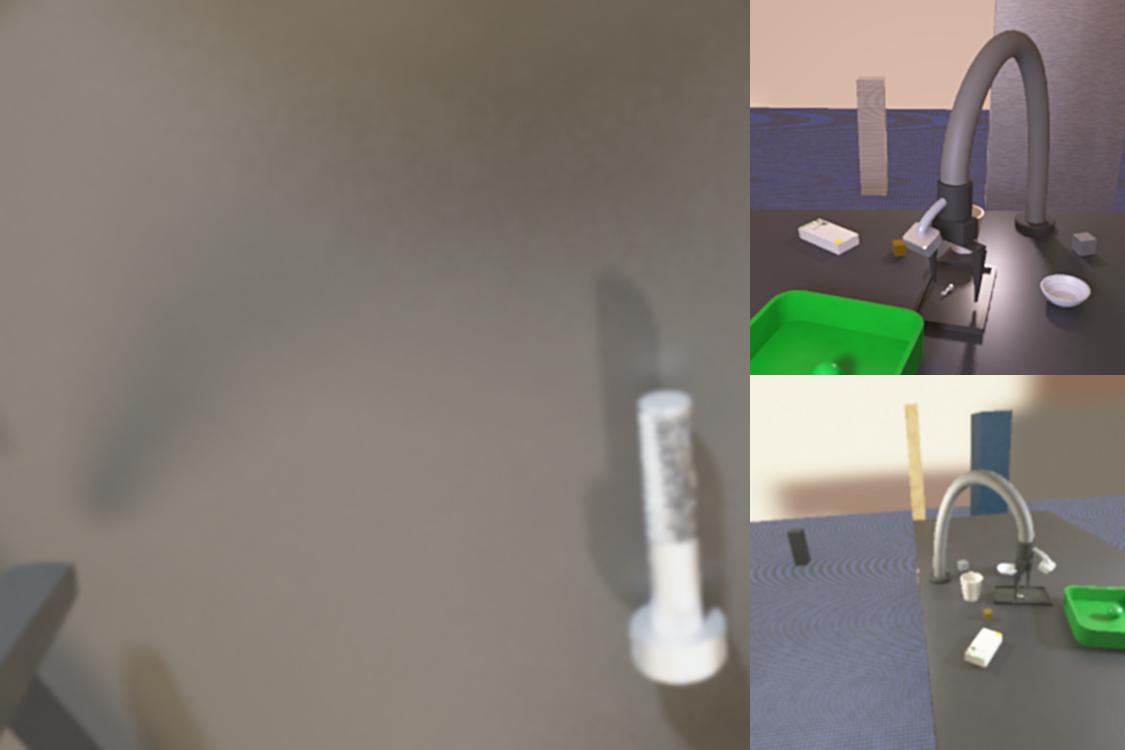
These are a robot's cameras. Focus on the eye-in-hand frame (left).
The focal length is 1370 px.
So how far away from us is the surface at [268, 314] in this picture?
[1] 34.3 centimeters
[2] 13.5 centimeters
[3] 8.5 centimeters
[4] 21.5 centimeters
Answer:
[2]
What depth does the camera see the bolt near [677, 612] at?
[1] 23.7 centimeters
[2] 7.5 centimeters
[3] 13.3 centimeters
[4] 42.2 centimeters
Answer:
[3]
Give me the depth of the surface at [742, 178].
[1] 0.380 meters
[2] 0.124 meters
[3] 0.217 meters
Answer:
[2]
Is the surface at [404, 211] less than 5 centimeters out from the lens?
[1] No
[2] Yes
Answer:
[1]
